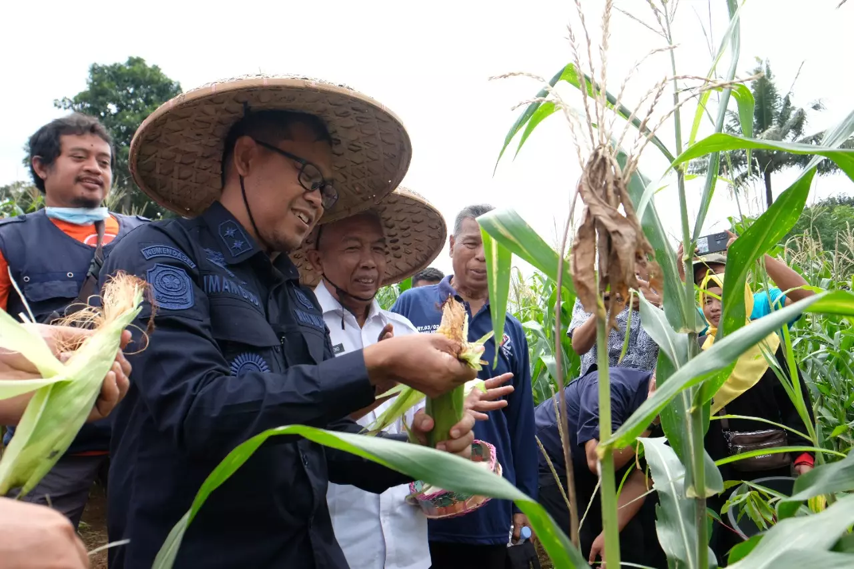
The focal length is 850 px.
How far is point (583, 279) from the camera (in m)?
0.93
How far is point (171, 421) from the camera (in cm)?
120.8
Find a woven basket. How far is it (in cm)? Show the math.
Location: (454, 499)
Opposite edges: (423, 511), (496, 459)
Size in pixels = sqrt((496 - 423)^2 + (511 - 459)^2) = 90 px
Real size ≈ 17.9 cm
Depth = focal length * real size / size in pixels = 850 * 17.9 / 90 = 169.1 cm
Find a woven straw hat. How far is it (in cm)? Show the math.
Location: (221, 103)
Opposite edges: (131, 145), (408, 137)
Size in pixels = sqrt((408 - 131)^2 + (145 - 137)^2) = 277 px
Real size ≈ 54.0 cm
Depth = focal length * real size / size in pixels = 850 * 54.0 / 277 = 165.7 cm
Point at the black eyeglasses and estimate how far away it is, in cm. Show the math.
Location: (309, 177)
Opposite edges: (255, 140), (336, 201)
Size in pixels = sqrt((336 - 255)^2 + (201 - 140)^2) = 101 px
Real size ≈ 17.9 cm
Depth = focal length * real size / size in pixels = 850 * 17.9 / 101 = 150.6 cm
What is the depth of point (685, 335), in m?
1.15
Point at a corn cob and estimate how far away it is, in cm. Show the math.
Location: (454, 397)
Opposite edges: (428, 438), (467, 313)
Size in pixels = sqrt((467 - 428)^2 + (438 - 313)^2) = 131 px
Real size ≈ 20.6 cm
Depth = focal length * real size / size in pixels = 850 * 20.6 / 131 = 133.7 cm
